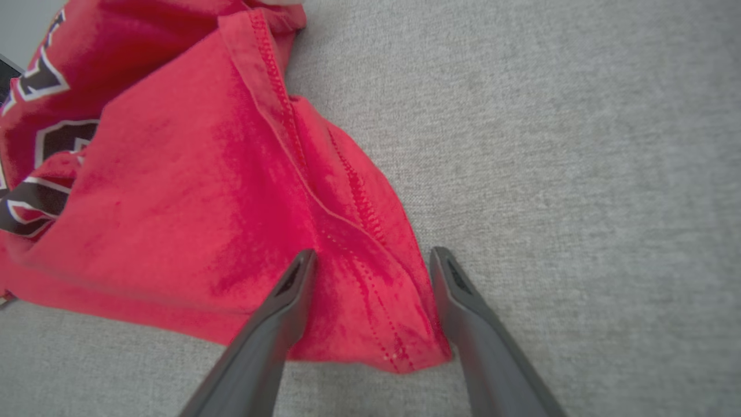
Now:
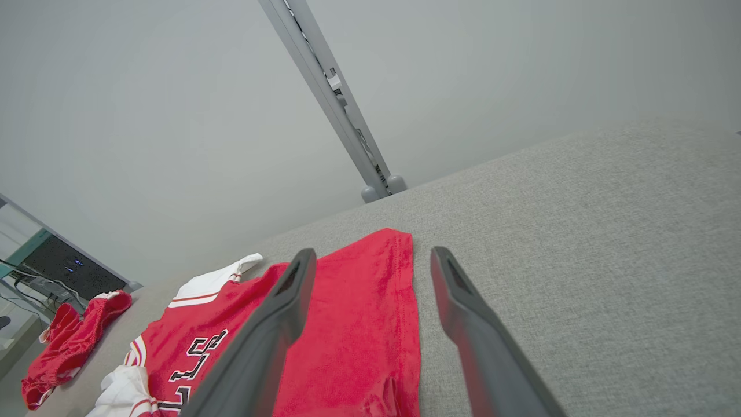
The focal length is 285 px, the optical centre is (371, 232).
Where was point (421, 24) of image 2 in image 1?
out of view
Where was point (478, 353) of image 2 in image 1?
on the gripper
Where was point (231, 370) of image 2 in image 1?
on the gripper
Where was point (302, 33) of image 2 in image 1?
out of view
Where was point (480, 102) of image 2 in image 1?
out of view
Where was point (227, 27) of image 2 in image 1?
out of view
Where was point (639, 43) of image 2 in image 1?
out of view
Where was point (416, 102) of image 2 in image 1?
out of view
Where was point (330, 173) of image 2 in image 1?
out of view
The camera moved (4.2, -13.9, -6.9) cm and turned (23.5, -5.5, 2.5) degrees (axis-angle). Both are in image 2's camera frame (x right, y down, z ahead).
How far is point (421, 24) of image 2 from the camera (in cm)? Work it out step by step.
Same point in image 1: out of view, so can't triangulate
Depth by eye ≈ 47.8 cm
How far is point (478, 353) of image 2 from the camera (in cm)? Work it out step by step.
Same point in image 1: it moves with the camera, so can't triangulate
Depth by eye ≈ 6.9 cm
